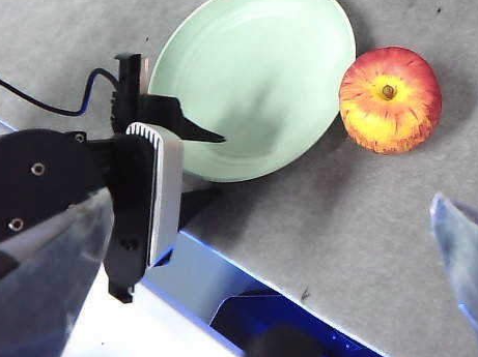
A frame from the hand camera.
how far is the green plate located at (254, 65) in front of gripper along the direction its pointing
~309 millimeters
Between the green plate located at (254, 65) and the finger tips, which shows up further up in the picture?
the green plate located at (254, 65)
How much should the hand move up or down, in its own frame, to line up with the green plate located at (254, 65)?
down 41 millimeters
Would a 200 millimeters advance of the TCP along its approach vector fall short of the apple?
no
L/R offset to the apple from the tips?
right 74 millimeters
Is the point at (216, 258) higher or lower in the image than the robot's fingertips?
lower
